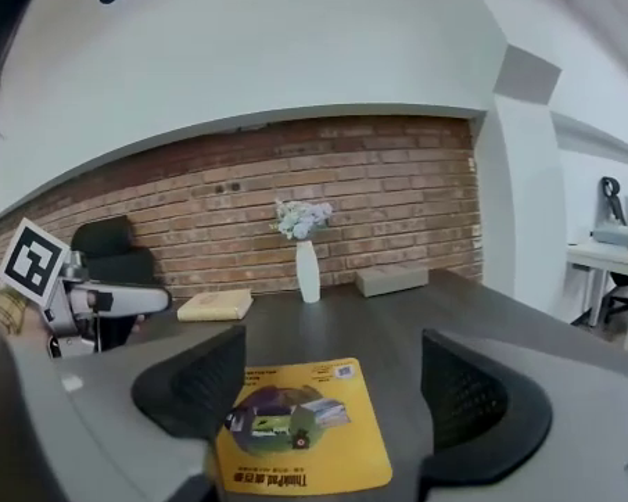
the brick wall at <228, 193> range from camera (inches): 31.3
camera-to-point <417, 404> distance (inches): 10.6
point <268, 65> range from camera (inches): 22.4
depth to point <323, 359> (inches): 16.8
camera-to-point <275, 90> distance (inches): 23.2
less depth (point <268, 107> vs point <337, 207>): point <268, 107>
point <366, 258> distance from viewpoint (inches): 32.8
